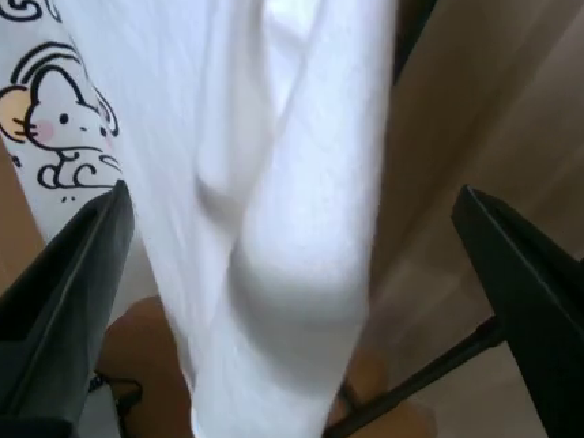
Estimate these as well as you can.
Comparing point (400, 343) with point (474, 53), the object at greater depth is point (400, 343).
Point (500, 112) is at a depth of 61.7 cm.
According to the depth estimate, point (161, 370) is 107.6 cm from the camera.
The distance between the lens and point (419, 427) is 112.7 cm.
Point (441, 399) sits 108.5 cm from the camera.
